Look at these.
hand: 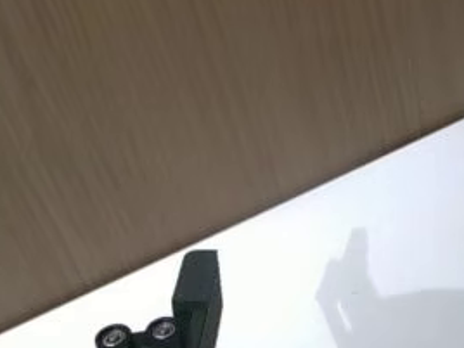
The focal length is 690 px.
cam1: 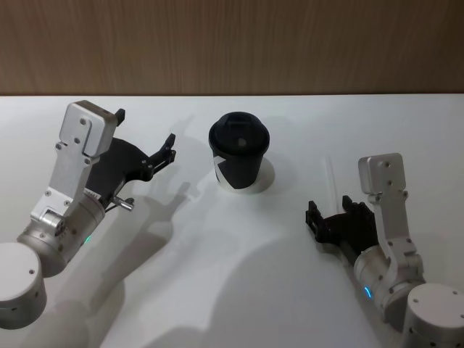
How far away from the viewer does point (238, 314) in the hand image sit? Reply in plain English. The distance from the camera to point (238, 314) in the hand image is 15 inches.
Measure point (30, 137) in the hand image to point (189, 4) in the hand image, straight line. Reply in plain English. Point (30, 137) in the hand image and point (189, 4) in the hand image sit about 4 inches from each other.
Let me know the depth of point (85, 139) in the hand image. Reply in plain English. Seen from the camera, point (85, 139) in the hand image lies at a depth of 15 inches.
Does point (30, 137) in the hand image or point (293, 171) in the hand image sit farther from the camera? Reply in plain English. When point (30, 137) in the hand image and point (293, 171) in the hand image are compared by camera distance, the farther is point (293, 171) in the hand image.
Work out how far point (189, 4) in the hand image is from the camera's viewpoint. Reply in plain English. From the lens, point (189, 4) in the hand image is about 14 inches away.
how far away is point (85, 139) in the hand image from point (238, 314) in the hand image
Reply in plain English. The real-world distance between point (238, 314) in the hand image and point (85, 139) in the hand image is approximately 5 inches.
